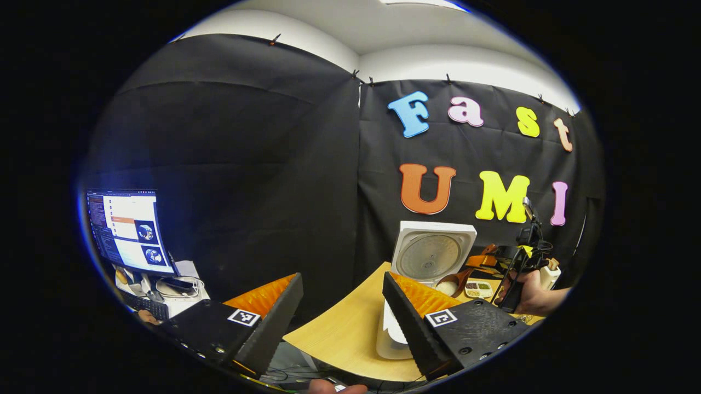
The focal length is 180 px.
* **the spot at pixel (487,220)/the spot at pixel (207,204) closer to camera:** The spot at pixel (207,204).
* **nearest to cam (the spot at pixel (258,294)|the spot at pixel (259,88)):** The spot at pixel (258,294).
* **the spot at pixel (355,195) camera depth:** 99.4 cm.
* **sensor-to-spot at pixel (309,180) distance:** 76.6 cm.
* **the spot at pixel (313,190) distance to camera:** 78.7 cm.
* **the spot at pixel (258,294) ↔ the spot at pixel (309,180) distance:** 70.4 cm.
